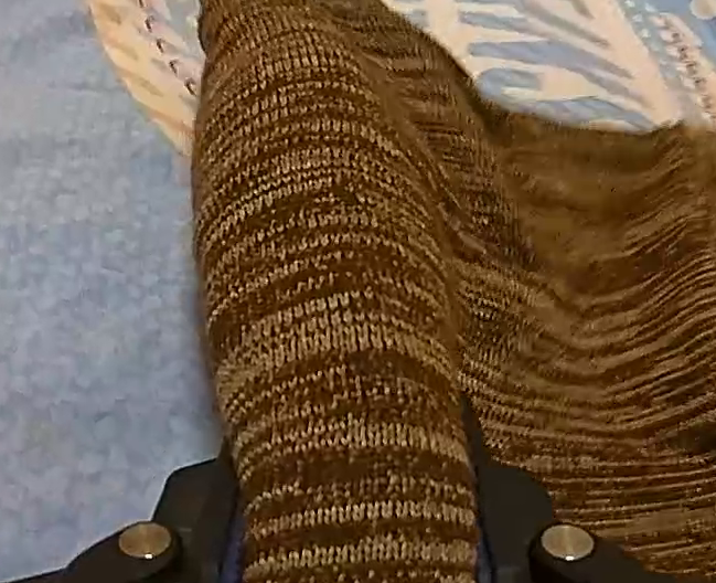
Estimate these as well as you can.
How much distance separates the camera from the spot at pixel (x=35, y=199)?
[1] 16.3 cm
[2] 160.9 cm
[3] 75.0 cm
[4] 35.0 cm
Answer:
1
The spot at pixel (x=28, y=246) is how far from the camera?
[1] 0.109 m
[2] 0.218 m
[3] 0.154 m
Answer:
3
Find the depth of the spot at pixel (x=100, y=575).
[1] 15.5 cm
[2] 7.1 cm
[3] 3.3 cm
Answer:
2
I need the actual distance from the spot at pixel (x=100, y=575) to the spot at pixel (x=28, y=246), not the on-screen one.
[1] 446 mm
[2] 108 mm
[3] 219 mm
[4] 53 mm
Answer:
2
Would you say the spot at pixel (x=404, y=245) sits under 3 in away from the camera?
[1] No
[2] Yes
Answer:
1
